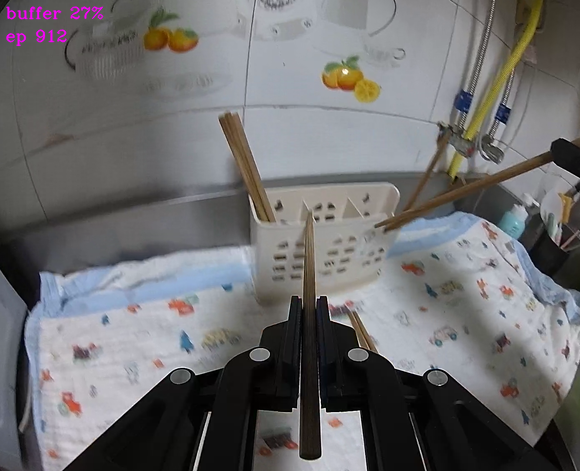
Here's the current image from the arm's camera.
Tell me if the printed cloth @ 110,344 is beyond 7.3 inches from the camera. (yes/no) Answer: Yes.
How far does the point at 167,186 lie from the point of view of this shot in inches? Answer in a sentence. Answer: From the viewpoint of this photo, the point at 167,186 is 13 inches away.
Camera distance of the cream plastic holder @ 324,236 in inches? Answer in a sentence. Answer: The cream plastic holder @ 324,236 lies at roughly 11 inches from the camera.
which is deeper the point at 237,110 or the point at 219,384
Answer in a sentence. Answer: In terms of distance to the camera, between the point at 237,110 and the point at 219,384 the larger belongs to the point at 237,110.
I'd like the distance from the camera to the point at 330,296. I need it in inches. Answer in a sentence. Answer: Relative to the camera, the point at 330,296 sits at a depth of 14 inches.
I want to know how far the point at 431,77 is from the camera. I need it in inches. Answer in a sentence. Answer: Measured from the camera, the point at 431,77 is 13 inches away.
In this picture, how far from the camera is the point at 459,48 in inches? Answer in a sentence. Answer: Measured from the camera, the point at 459,48 is 12 inches away.
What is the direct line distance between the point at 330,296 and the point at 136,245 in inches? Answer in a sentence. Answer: In the real scene, the point at 330,296 and the point at 136,245 are separated by 12 inches, point to point.
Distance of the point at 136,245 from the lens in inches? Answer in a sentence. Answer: The point at 136,245 appears at a camera distance of 13 inches.
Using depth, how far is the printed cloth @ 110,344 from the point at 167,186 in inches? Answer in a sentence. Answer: distance from the printed cloth @ 110,344 to the point at 167,186 is roughly 9 inches
